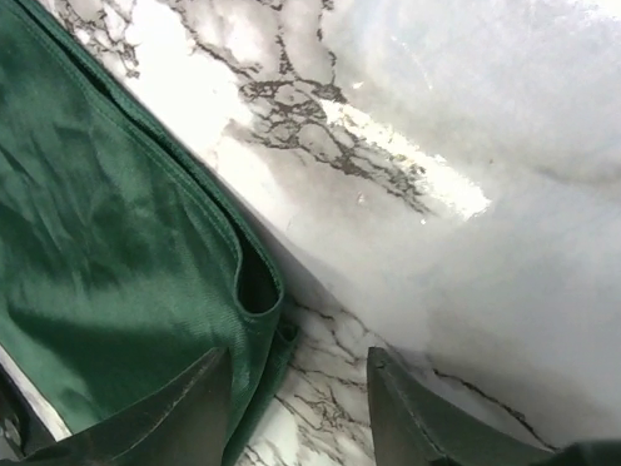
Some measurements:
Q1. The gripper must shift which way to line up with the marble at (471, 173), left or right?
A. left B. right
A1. B.

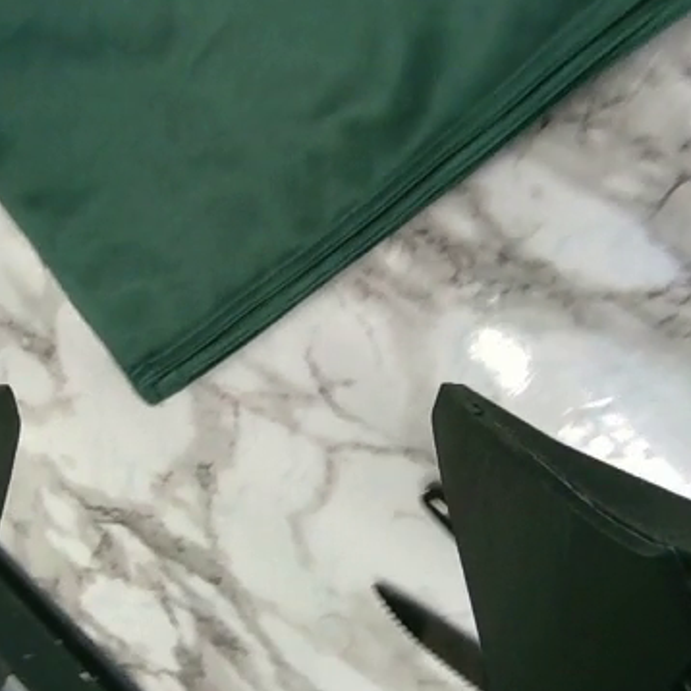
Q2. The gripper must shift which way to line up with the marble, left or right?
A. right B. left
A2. A.

